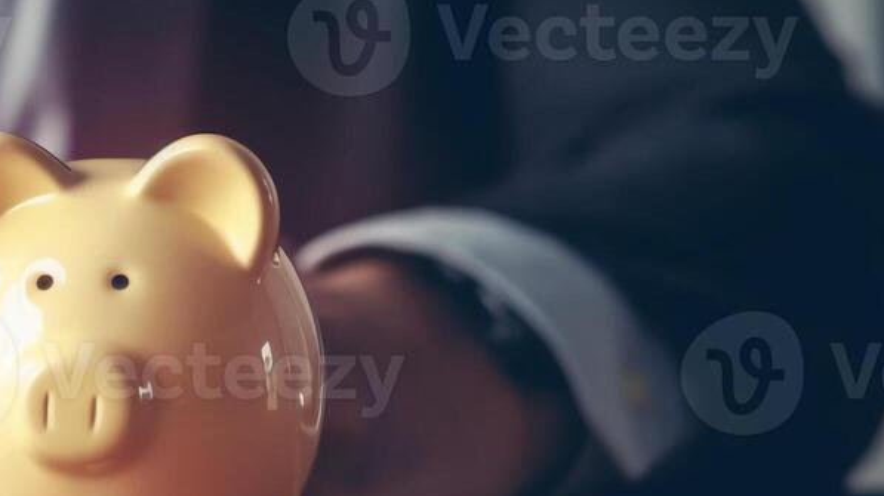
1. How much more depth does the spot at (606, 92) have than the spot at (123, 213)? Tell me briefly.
Looks like 0.312 m.
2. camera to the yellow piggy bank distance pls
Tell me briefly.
0.487 m, roughly.
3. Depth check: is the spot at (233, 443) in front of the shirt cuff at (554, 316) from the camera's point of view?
yes
